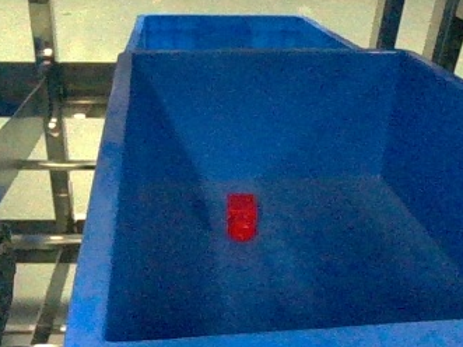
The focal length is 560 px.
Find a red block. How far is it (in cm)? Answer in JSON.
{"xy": [242, 216], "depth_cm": 58.9}
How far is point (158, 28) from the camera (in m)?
1.083
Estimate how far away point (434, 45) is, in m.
1.072
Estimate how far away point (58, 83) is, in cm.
110.3
